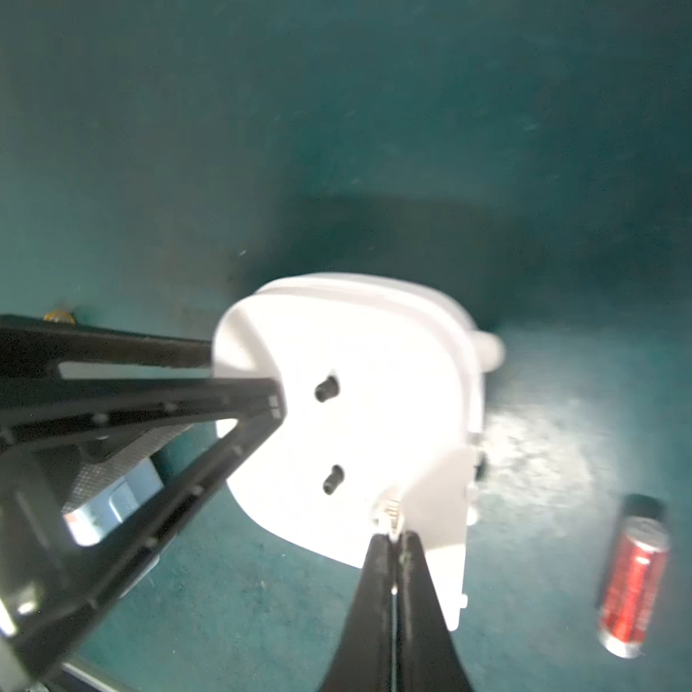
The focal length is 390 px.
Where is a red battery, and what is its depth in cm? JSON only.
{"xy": [634, 575], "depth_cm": 13.5}
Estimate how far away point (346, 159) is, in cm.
14.0
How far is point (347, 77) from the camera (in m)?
0.133
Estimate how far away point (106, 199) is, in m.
0.185
